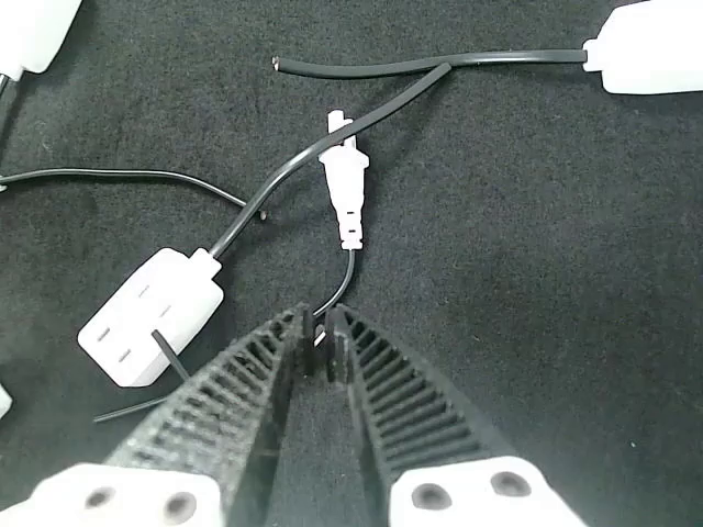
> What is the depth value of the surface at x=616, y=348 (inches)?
6.9
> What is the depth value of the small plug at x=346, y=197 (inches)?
7.5
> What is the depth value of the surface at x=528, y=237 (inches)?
7.4
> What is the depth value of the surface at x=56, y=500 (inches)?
2.9
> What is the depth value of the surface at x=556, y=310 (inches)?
7.2
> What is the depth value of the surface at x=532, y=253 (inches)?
7.4
